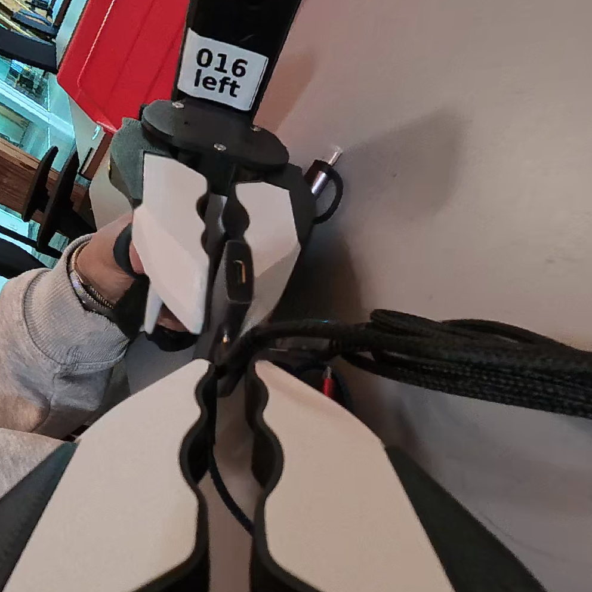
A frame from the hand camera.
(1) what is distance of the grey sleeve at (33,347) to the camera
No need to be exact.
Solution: The estimated depth of the grey sleeve at (33,347) from the camera is 33 centimetres.
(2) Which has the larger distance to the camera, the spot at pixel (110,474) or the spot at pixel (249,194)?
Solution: From the camera's viewpoint, the farther of the spot at pixel (110,474) and the spot at pixel (249,194) is the spot at pixel (249,194).
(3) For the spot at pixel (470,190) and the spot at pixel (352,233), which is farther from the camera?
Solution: Checking the spot at pixel (470,190) against the spot at pixel (352,233), the farther from the camera turns out to be the spot at pixel (352,233).
